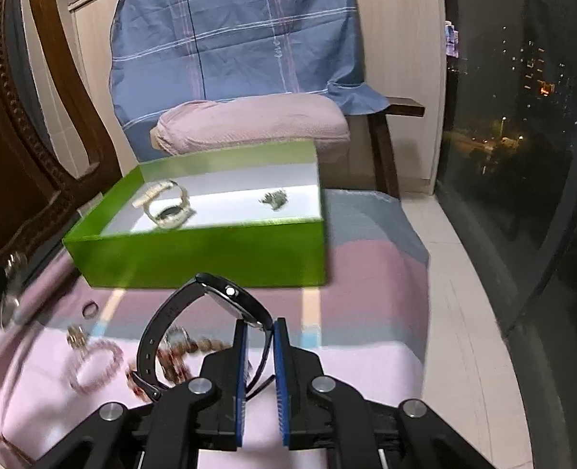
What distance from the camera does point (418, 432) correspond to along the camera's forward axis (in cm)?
5.4

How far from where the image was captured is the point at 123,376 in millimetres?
197

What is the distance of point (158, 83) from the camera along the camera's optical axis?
90.9cm

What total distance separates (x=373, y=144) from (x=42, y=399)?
1.119 meters

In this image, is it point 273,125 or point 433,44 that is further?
point 433,44

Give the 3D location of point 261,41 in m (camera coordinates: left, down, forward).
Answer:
(0.081, -0.692, 0.893)

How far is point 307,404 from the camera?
2.82 inches

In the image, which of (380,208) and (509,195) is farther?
(509,195)

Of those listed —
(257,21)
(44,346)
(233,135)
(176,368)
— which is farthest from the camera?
(257,21)

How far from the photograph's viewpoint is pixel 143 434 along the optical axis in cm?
5.6

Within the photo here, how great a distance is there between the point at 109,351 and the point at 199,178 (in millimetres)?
281

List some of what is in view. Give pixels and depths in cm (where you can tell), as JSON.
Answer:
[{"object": "blue checked sheet", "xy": [238, 23], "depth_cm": 85.0}, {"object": "pink cushion", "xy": [253, 124], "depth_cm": 48.0}, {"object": "pink bead bracelet", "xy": [96, 364]}, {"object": "black wristwatch", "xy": [218, 299], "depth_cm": 11.5}, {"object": "dark ring", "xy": [90, 309]}, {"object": "darker beaded bracelet", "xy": [175, 354]}]

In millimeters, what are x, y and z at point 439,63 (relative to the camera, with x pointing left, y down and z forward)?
(-596, -667, 893)

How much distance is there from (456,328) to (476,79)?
82.0cm

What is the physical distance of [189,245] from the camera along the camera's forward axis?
244 mm

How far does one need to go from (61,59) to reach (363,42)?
3.167ft

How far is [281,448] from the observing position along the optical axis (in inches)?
5.97

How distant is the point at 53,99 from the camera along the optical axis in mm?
864
